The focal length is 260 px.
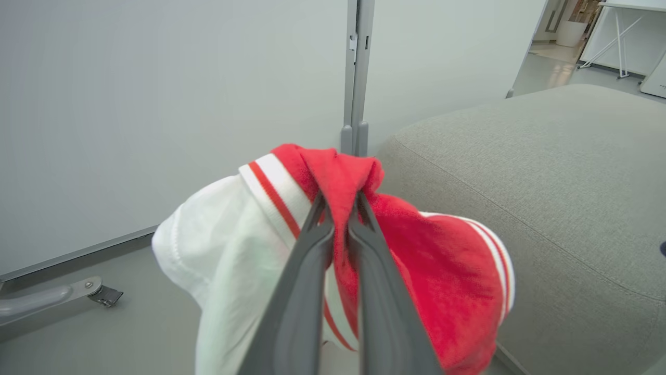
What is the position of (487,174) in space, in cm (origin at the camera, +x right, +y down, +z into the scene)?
(27.1, -0.9, 44.2)

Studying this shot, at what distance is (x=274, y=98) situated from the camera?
66.6 centimetres

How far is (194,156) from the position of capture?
63.3cm

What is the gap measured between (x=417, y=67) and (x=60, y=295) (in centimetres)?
112.3

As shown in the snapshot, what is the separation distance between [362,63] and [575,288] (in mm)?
687

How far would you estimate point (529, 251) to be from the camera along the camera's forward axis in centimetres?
36.0

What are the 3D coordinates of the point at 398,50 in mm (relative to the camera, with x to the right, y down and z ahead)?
(204, -400, 784)

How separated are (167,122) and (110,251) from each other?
0.437m

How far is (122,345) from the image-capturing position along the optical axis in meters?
0.509

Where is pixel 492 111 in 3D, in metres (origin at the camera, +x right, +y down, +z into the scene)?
(0.403, -0.172, 0.632)

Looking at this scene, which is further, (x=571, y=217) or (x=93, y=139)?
(x=93, y=139)

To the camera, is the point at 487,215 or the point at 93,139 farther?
the point at 93,139

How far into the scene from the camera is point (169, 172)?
0.621 meters

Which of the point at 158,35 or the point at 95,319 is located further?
the point at 95,319

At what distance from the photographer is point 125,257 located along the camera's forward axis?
68.0cm

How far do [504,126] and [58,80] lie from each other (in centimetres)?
88.7

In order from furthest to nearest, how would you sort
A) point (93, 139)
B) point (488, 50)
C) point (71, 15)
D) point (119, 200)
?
point (488, 50)
point (119, 200)
point (93, 139)
point (71, 15)

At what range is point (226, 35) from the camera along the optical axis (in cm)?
53.8

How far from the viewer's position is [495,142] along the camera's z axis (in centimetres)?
50.2

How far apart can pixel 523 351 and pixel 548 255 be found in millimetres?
173

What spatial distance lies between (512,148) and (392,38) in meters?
0.477

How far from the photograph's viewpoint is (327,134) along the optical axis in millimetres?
816

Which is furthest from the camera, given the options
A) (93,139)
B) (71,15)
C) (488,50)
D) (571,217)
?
(488,50)
